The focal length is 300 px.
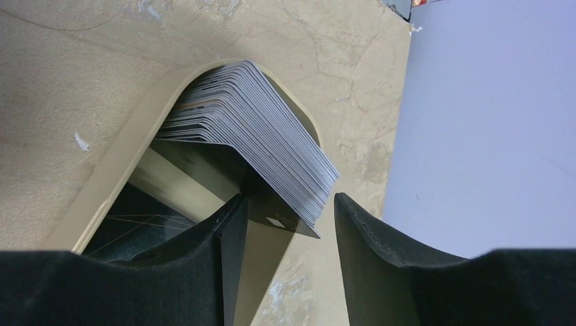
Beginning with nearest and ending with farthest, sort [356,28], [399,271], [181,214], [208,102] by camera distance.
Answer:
1. [399,271]
2. [208,102]
3. [181,214]
4. [356,28]

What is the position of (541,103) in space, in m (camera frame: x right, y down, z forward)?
(0.225, -0.058, 0.264)

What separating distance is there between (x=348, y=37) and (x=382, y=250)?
21.2cm

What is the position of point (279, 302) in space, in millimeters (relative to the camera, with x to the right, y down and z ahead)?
(-12, 110, 241)

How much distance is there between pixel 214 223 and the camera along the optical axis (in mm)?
102

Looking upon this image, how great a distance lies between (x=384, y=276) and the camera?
2.67 inches

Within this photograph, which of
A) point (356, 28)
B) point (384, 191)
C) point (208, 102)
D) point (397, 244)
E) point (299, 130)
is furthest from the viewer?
point (384, 191)

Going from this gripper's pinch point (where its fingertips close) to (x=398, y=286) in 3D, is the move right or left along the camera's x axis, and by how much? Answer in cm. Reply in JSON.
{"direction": "right", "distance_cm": 2.3}

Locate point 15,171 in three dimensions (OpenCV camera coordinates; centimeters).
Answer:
(-11.0, 0.1, 11.5)

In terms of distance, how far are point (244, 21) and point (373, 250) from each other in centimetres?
15.4

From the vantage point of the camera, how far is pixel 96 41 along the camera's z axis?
12.6cm

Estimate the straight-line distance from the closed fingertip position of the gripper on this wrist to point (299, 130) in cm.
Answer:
3.8

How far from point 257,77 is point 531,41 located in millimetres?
297

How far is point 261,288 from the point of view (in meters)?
0.16

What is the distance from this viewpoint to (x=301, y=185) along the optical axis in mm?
131

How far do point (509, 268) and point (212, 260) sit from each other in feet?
0.23

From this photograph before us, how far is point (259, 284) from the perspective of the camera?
160 mm

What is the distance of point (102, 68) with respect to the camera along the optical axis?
0.423 feet

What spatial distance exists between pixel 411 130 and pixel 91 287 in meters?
0.35

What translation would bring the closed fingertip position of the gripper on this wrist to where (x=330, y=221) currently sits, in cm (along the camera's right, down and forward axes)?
(3.5, 3.3, 12.1)

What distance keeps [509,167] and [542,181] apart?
0.089 feet

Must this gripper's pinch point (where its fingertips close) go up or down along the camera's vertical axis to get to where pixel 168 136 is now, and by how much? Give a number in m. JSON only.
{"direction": "up", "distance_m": 0.028}

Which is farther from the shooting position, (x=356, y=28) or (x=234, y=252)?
(x=356, y=28)

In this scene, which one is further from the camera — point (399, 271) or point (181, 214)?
point (181, 214)

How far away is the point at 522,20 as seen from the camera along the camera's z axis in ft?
0.92

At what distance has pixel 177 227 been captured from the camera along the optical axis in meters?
0.16

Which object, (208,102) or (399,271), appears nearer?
(399,271)
